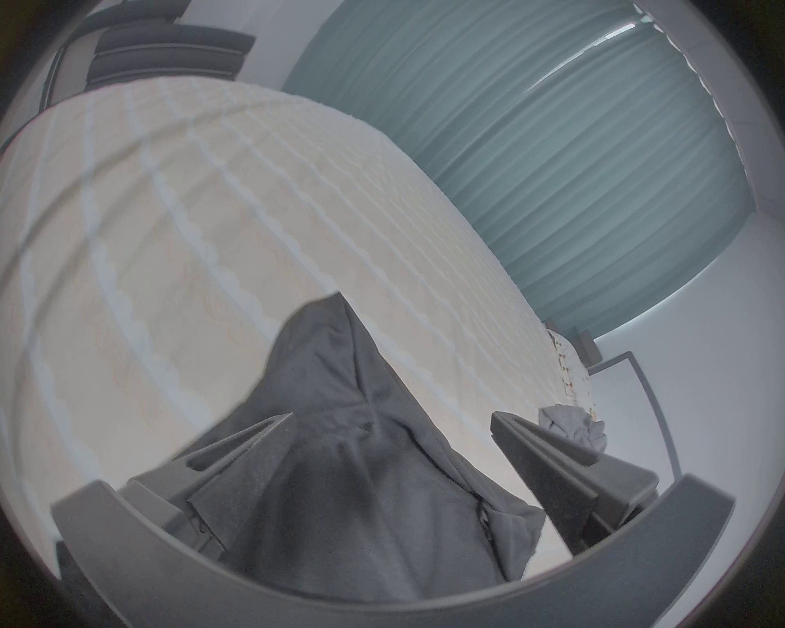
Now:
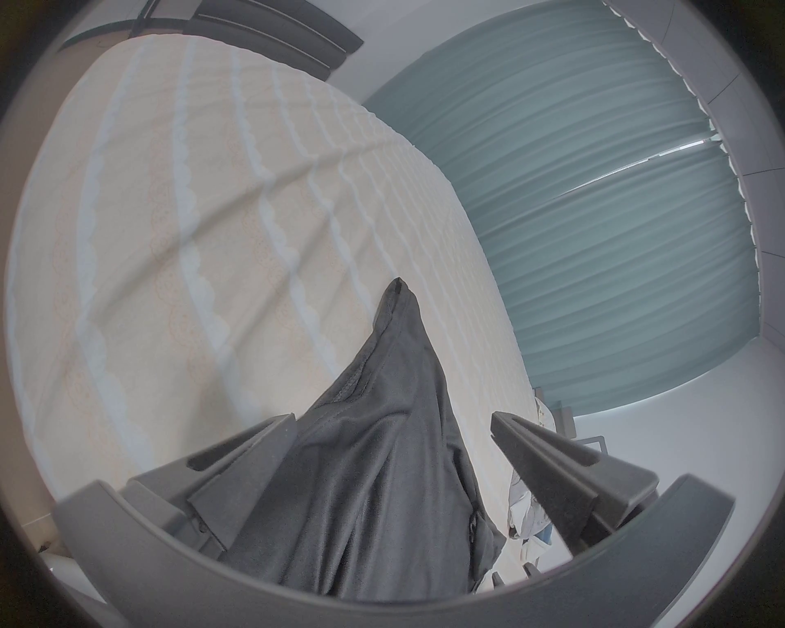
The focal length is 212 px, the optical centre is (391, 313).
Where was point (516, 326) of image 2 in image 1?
[505, 259]
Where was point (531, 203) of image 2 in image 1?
[483, 125]
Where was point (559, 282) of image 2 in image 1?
[538, 200]
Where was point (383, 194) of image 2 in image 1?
[255, 129]
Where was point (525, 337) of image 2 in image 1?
[518, 268]
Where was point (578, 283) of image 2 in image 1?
[559, 195]
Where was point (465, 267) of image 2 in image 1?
[409, 194]
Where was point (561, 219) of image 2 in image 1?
[520, 133]
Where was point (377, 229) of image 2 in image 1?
[234, 158]
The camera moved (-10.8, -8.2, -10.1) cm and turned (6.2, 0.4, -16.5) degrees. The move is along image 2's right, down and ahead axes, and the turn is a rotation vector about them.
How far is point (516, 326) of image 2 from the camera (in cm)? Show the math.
Match in image 1: (505, 259)
Lens distortion: too large to triangulate
Estimated depth ~ 143.0 cm
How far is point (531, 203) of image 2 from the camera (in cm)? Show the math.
Match in image 1: (483, 125)
Lens distortion: too large to triangulate
Estimated depth ~ 115.3 cm
